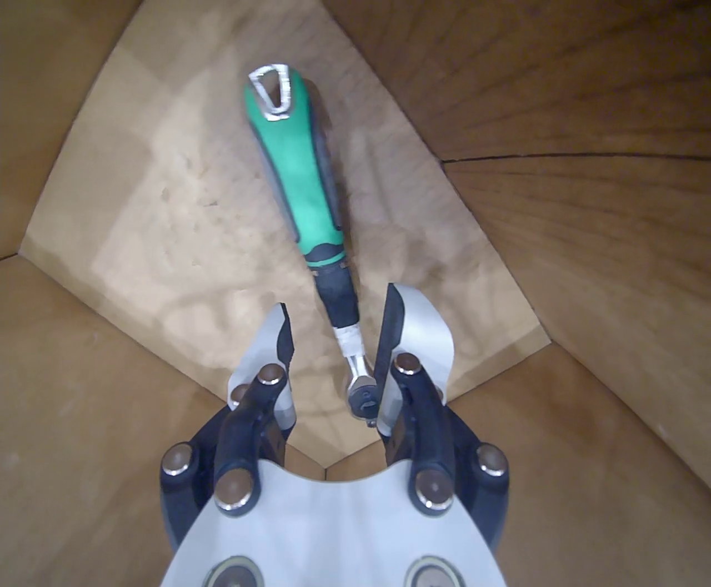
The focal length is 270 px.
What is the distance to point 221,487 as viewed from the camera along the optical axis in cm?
6.4

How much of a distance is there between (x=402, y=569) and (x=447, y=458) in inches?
1.05

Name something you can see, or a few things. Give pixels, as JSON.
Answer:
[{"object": "ratchet wrench", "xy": [300, 183]}, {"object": "box walls", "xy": [555, 167]}]

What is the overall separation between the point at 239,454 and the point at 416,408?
49mm

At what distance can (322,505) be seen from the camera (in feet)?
0.216

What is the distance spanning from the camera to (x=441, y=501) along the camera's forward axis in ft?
0.209

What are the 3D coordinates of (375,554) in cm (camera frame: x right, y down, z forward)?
(0.6, 6.1, 6.0)

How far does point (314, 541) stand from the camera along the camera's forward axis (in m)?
0.061

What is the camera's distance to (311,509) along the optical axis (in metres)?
0.065

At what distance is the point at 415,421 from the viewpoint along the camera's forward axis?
0.240 ft

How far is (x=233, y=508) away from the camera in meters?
0.061

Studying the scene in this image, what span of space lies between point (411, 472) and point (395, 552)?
0.68 inches

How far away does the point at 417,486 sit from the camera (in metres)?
0.065

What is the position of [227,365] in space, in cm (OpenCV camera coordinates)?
(-10.2, 6.2, 22.4)
